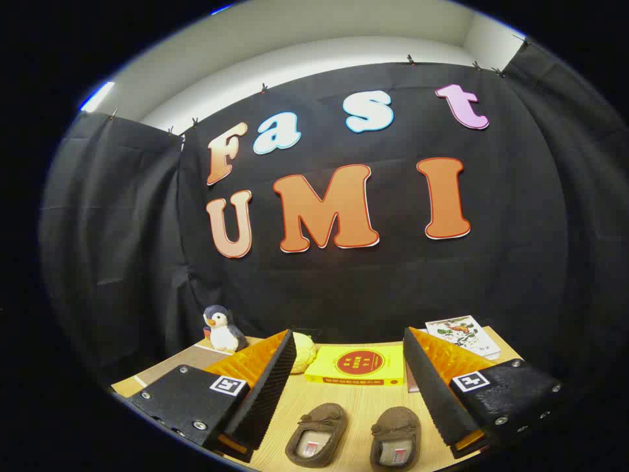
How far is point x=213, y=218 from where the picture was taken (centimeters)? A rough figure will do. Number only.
97

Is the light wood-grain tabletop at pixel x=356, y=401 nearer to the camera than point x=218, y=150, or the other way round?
light wood-grain tabletop at pixel x=356, y=401

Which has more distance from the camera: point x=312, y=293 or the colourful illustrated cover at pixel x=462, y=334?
point x=312, y=293

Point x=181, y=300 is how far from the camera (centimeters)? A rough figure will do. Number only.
96

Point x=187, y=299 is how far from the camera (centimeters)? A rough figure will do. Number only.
99

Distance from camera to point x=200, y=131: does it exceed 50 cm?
Yes

